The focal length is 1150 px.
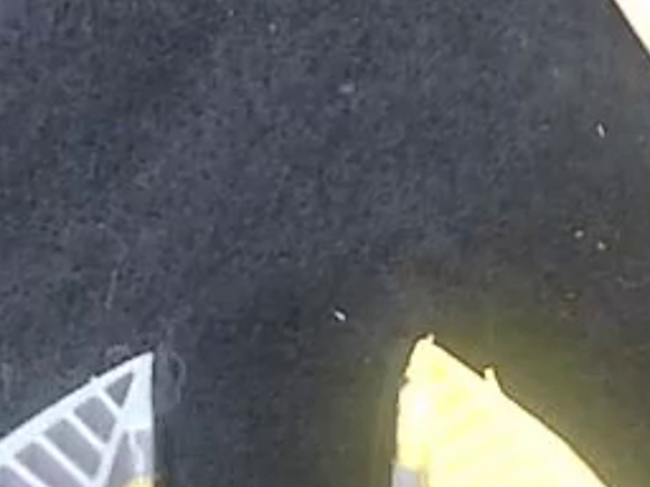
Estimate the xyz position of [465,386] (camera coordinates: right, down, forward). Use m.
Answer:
(0.015, 0.015, 0.122)

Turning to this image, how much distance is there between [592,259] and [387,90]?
34 millimetres

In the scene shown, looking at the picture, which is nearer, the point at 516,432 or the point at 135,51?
the point at 516,432

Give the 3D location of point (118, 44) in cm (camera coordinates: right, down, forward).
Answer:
(-2.5, -2.4, 13.7)

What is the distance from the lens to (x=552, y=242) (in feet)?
0.48

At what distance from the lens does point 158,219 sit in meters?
0.14

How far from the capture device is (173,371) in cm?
14.2

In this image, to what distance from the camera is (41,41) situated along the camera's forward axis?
5.36 inches

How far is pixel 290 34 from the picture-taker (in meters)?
0.14

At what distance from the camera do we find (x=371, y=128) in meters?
0.14

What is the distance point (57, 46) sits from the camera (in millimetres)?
136

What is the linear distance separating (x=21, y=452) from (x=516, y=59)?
7.5cm

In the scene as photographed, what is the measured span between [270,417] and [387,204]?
3.0 cm

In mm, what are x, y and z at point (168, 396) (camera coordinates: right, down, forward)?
(-19, 19, 142)

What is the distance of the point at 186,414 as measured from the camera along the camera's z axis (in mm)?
143

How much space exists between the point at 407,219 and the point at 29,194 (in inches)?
1.82

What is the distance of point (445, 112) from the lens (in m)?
0.14

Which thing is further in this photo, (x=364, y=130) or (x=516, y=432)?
(x=364, y=130)

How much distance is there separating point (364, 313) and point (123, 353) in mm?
30

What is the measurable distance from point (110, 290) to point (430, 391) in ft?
0.14
